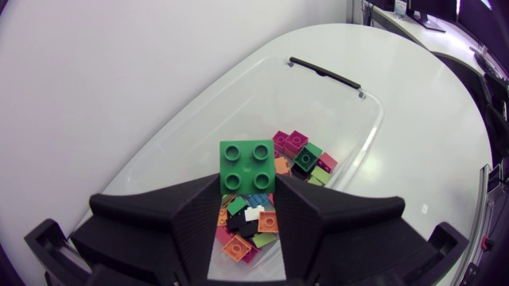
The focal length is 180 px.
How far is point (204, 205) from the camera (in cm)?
7.2
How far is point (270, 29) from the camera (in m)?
0.632
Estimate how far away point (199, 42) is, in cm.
45.9
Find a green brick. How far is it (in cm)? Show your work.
Pixel: (247, 165)
Edges: (219, 168), (274, 168)
Size in the image = 274 - 219 = 55 px
Real size ≈ 3.1 cm
Depth = focal length · real size / size in the image = 180 · 3.1 / 55 = 10.1 cm
